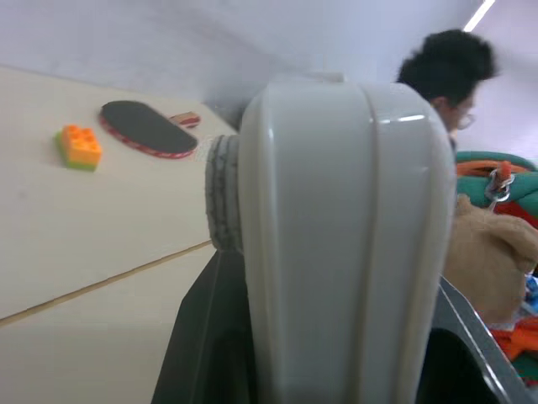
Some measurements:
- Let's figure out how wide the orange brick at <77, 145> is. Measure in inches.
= 1.4
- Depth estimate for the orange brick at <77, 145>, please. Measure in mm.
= 329
